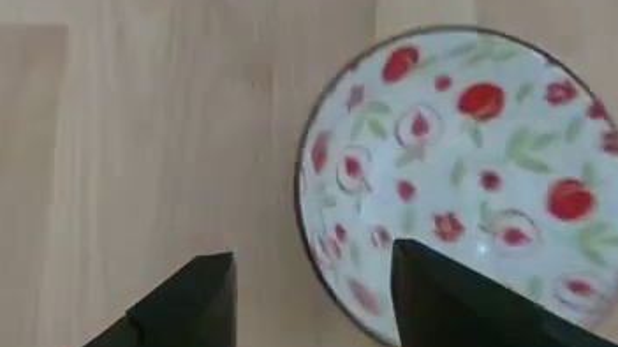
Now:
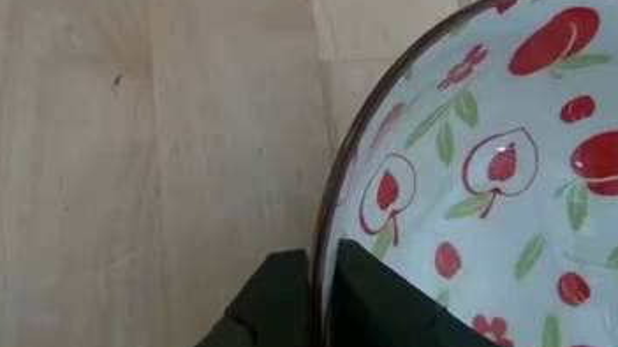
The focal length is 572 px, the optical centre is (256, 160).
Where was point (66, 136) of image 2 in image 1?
[221, 116]
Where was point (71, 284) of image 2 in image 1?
[217, 199]
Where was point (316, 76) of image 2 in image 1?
hidden
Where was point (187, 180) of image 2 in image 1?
[288, 149]
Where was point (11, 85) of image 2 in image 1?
[194, 84]
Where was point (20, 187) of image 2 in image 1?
[194, 142]
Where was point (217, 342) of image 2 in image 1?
on the gripper
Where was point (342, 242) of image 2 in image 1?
on the gripper
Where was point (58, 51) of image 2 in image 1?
[221, 66]
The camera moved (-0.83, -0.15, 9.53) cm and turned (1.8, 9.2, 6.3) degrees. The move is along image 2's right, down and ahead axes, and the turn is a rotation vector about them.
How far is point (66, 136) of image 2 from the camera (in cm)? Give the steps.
Match in image 1: (221, 116)
Lens distortion: small
With the camera's turn undone = (221, 116) rotated by (-1.8, -9.2, -6.3) degrees = (124, 143)
Parallax in x = 124 - 66 = 58 px
Pixels from centre = 124 - 256 = -132 px
Depth = (focal length · move right - pixels from centre · move ahead) / parallax = (572 · (-0.83) - (-132) · 9.53) / 58 = (-474.76 - (-1257.96)) / 58 = 783.2 / 58 = 13.5 cm
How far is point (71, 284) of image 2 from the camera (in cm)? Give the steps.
Match in image 1: (217, 199)
Lens distortion: small
With the camera's turn undone = (217, 199) rotated by (-1.8, -9.2, -6.3) degrees = (129, 228)
Parallax in x = 129 - 71 = 58 px
Pixels from centre = 129 - 256 = -127 px
Depth = (focal length · move right - pixels from centre · move ahead) / parallax = (572 · (-0.83) - (-127) · 9.53) / 58 = (-474.76 - (-1210.31)) / 58 = 735.55 / 58 = 12.7 cm
